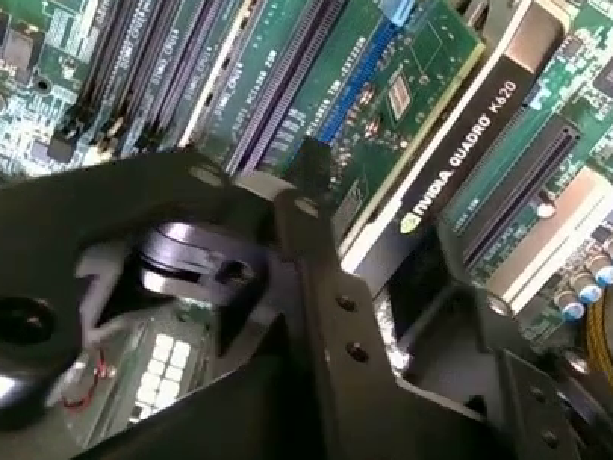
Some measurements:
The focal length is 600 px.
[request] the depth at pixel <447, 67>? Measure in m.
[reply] 0.12 m
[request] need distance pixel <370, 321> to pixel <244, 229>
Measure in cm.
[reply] 3 cm
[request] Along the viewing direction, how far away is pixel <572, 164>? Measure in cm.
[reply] 19 cm
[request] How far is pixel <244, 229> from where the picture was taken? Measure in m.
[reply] 0.10 m
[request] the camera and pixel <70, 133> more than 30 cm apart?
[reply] No
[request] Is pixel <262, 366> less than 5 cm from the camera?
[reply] No
